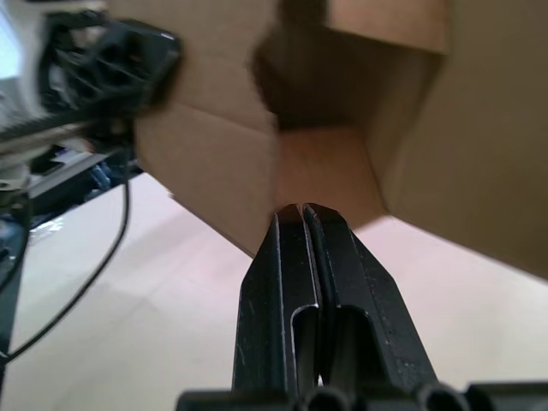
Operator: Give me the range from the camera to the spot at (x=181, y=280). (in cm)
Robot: 33.4
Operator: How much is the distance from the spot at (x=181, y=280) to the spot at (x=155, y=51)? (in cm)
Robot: 26.7
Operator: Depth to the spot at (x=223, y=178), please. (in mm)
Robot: 107
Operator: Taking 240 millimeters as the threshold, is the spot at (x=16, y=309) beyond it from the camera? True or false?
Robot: true
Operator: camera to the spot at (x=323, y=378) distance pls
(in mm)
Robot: 63
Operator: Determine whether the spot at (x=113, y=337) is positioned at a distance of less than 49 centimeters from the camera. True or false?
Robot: true
